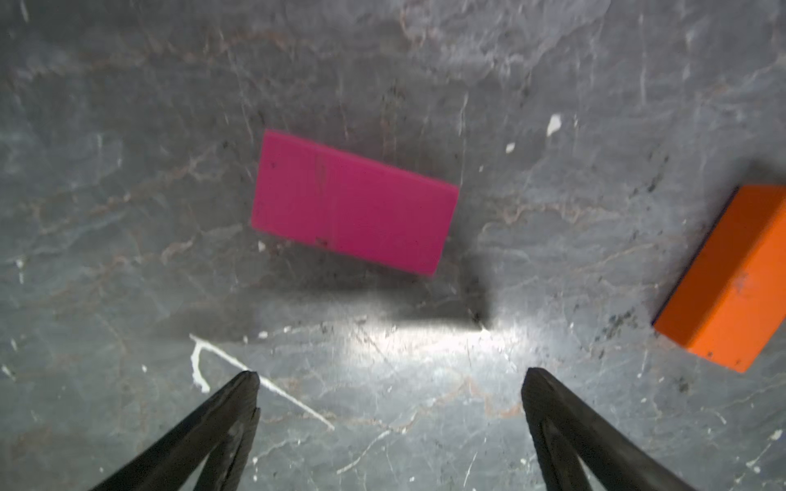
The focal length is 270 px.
What's the horizontal offset of the magenta block from the tool tip in this view, in cm? 1.2 centimetres to the left
how far ahead of the gripper tips is the magenta block along its axis
(Unit: cm) approx. 2.3 centimetres
